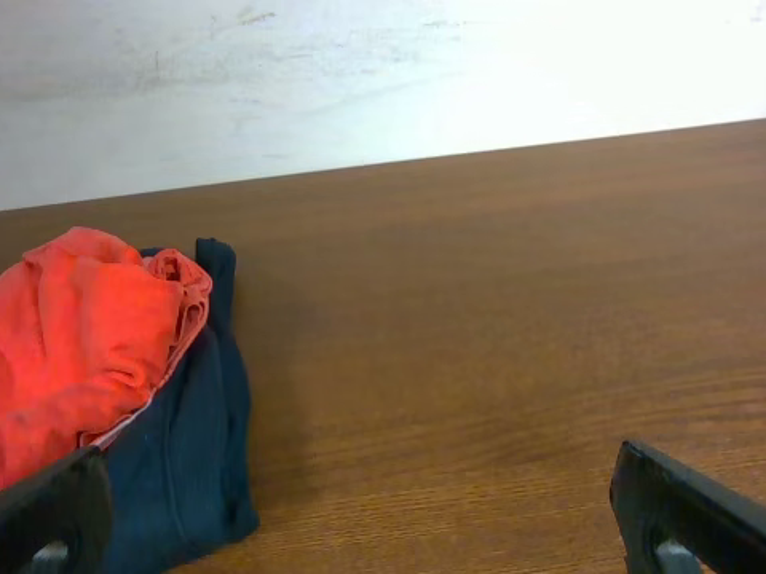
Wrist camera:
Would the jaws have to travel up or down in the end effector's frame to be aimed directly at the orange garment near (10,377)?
down

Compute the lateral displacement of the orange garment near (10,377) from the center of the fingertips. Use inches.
left 7.4in

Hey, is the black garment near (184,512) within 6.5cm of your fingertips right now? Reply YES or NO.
NO

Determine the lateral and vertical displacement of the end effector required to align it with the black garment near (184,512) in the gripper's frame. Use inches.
left 2.9in, down 4.1in

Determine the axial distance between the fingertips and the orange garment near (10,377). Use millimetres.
around 151mm

